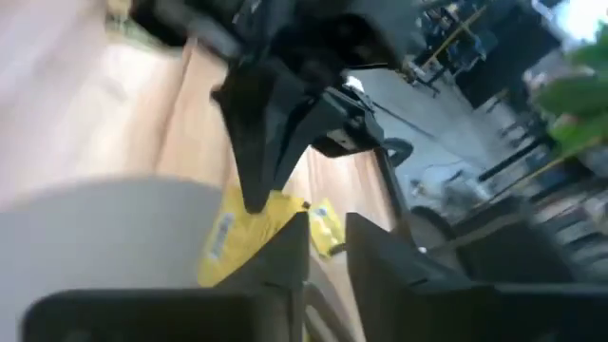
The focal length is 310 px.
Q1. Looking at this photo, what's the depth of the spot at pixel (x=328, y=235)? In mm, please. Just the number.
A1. 409

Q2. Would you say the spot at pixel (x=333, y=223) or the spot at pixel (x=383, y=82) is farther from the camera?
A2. spot at pixel (x=383, y=82)

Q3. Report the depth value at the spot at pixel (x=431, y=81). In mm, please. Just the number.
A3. 4878

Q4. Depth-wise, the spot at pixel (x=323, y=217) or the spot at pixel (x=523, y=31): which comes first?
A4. spot at pixel (x=323, y=217)

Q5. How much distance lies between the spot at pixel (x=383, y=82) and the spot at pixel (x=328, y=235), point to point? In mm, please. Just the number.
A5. 3738

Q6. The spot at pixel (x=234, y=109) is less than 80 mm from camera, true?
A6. no

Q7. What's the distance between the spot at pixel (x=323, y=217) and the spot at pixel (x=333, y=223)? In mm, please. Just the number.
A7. 19

